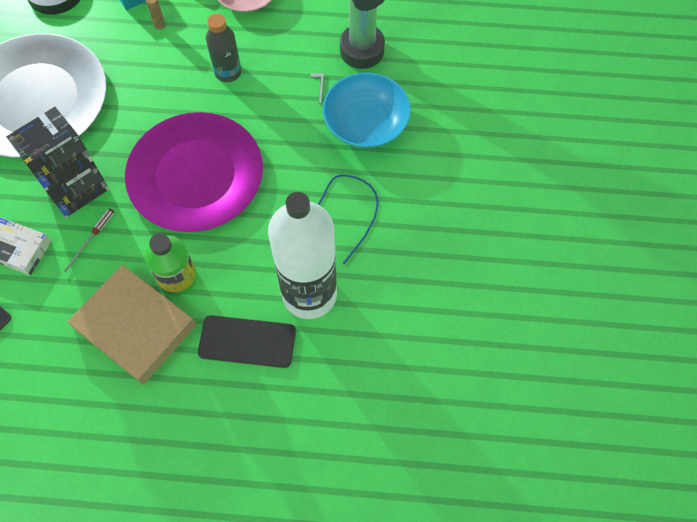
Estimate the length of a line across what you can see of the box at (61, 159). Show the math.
Actual size ~ 8.5 cm
Opposite edges: (36, 178), (83, 144)
Size in the image = sqrt((83 - 36)**2 + (178 - 144)**2) = 58 px
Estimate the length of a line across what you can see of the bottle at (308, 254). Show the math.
Actual size ~ 8.4 cm
Opposite edges: (273, 256), (335, 253)
Size in the image = sqrt((335 - 273)**2 + (256 - 253)**2) = 62 px
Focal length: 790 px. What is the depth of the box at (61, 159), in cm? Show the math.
Depth = focal length * actual size / size in the image = 790 * 8.5 / 58 = 115.8 cm
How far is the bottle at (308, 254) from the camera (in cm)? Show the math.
Depth = focal length * actual size / size in the image = 790 * 8.4 / 62 = 107.0 cm
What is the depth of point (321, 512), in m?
1.123
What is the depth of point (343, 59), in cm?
143.1
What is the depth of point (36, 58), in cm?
143.5
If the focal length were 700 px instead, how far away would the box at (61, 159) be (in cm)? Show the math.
Depth = focal length * actual size / size in the image = 700 * 8.5 / 58 = 102.6 cm
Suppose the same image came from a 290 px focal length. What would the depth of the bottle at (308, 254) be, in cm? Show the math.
Depth = focal length * actual size / size in the image = 290 * 8.4 / 62 = 39.3 cm
